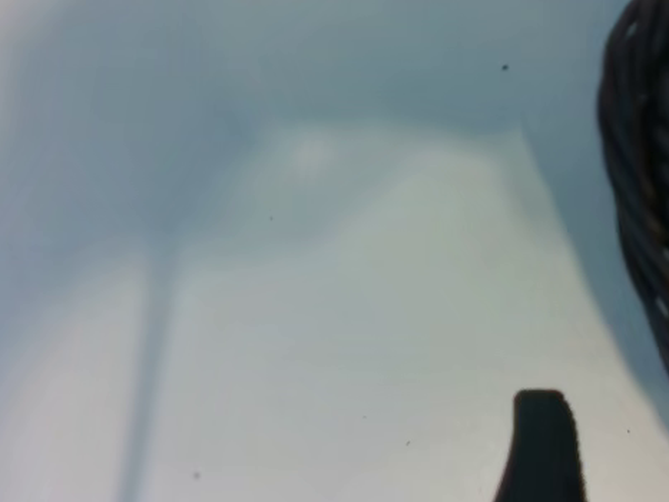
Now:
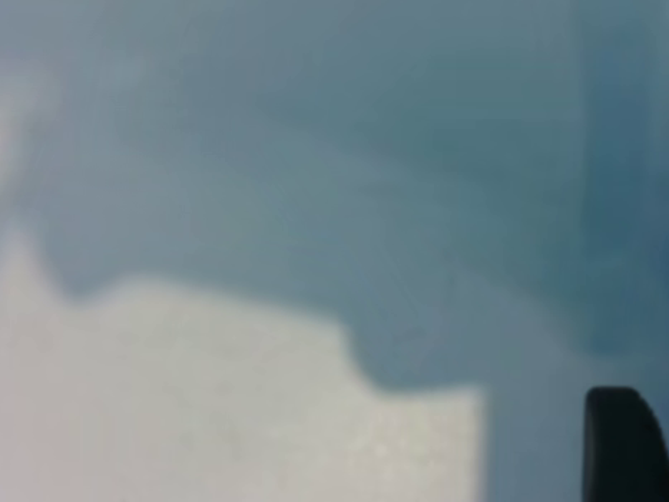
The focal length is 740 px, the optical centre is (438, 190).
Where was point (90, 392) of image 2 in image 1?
[351, 334]
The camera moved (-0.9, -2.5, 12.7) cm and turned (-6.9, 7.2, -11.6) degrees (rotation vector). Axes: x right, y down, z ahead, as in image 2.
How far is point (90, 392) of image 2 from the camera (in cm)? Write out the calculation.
In image 1: (351, 334)
Lens distortion: small
Without the rotation = (351, 334) rotated by (6.9, -7.2, 11.6) degrees = (239, 216)
Shift in y = 216 - 392 = -176 px
Pixels from centre = 216 - 190 = 26 px
Depth = (focal length * move down - pixels from centre * move ahead) / shift = (740 * (-2.5) - 26 * 12.7) / (-176) = (-1850 - 330.2) / (-176) = -2180.2 / (-176) = 12.4 cm
